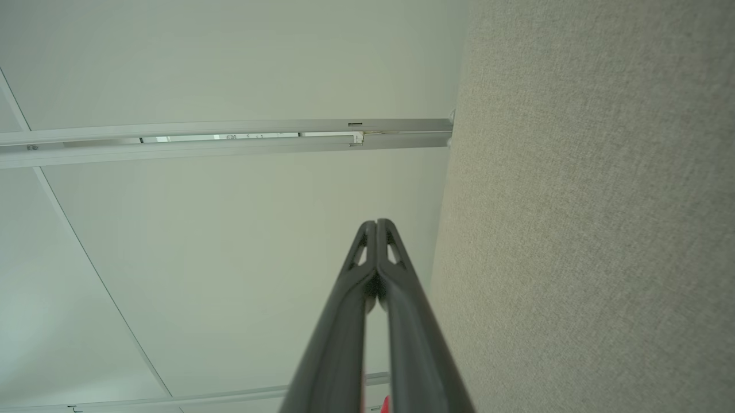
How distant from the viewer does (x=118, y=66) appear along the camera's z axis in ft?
1.925

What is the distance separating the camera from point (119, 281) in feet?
2.607

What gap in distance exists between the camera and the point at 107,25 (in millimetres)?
546

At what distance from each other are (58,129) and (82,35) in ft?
0.749

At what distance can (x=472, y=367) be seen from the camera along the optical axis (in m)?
0.348

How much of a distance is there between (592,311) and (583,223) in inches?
2.27

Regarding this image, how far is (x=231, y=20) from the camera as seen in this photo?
22.08 inches

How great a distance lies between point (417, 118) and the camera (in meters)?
0.667

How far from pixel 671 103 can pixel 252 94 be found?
26.63 inches

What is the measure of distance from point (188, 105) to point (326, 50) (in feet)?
1.117

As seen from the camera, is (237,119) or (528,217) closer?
(528,217)

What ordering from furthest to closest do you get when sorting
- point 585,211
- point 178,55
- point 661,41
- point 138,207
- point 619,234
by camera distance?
point 138,207 → point 178,55 → point 585,211 → point 619,234 → point 661,41

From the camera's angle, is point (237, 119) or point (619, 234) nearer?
point (619, 234)

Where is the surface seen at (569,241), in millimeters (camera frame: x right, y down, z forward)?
(144, 27, 197)

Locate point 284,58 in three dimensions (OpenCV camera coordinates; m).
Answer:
(-0.175, -0.314, 0.600)

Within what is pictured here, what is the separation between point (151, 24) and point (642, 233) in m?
0.808

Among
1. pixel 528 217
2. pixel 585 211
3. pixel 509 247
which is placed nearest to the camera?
pixel 585 211

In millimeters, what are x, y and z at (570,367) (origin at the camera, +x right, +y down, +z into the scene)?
(147, 118, 197)

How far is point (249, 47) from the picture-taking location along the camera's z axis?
1.925ft

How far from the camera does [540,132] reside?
22.4cm

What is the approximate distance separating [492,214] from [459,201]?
92mm

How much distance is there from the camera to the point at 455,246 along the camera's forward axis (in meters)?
0.401

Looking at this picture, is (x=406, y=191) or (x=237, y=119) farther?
(x=406, y=191)
